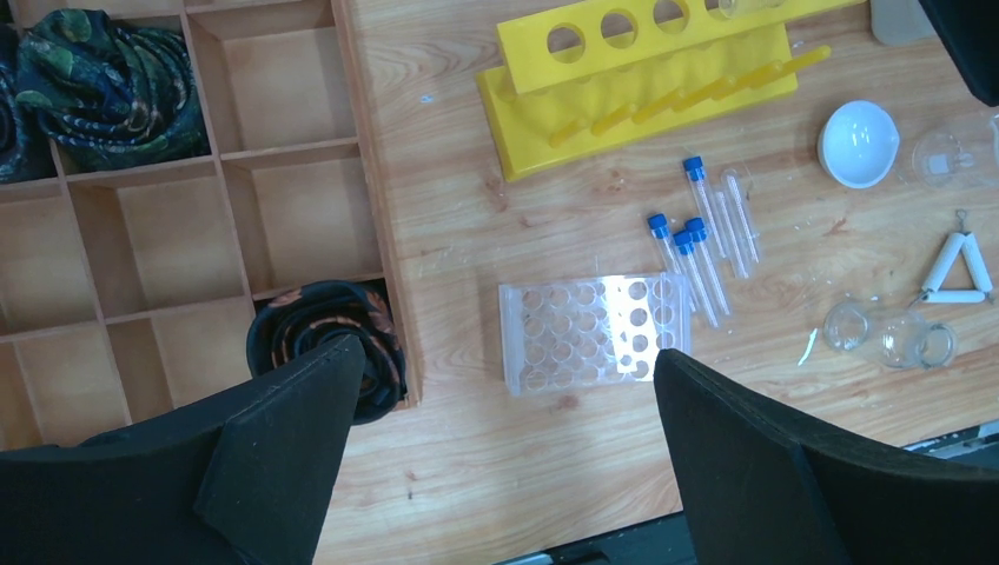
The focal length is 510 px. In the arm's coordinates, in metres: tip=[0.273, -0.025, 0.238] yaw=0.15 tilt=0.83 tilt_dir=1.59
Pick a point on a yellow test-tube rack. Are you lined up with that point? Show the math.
Yellow test-tube rack: at (577, 100)
Spot straight below the gripper: (465, 295)
Offset right in the image ≈ 0.075 m
Offset up in the image ≈ 0.139 m
Image right, in the arm's axes = (cos(yaw), sin(yaw)) = (cos(0.15), sin(0.15)) = (0.989, 0.149)
Image up, in the arm's axes = (-sin(yaw), cos(yaw)) = (-0.149, 0.989)
Move = offset right × image right + offset up × image up = 0.075 × (0.989, 0.149) + 0.139 × (-0.149, 0.989) = (0.053, 0.149) m
Target = tip + move = (0.273, -0.025) + (0.053, 0.149) = (0.326, 0.124) m
Length of the move = √(0.053² + 0.149²) = 0.158 m
Lined up (within 0.02 m)? 0.158 ≥ 0.02, so no
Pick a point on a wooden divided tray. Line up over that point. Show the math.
Wooden divided tray: at (147, 250)
Spot straight below the gripper: (465, 295)
Offset right in the image ≈ -0.214 m
Offset up in the image ≈ 0.028 m
Image right, in the arm's axes = (cos(yaw), sin(yaw)) = (cos(0.15), sin(0.15)) = (0.989, 0.149)
Image up, in the arm's axes = (-sin(yaw), cos(yaw)) = (-0.149, 0.989)
Move = offset right × image right + offset up × image up = -0.214 × (0.989, 0.149) + 0.028 × (-0.149, 0.989) = (-0.216, -0.004) m
Target = tip + move = (0.273, -0.025) + (-0.216, -0.004) = (0.057, -0.029) m
Length of the move = √((-0.216)² + (-0.004)²) = 0.216 m
Lined up to begin with (within 0.02 m)? 0.216 ≥ 0.02, so no
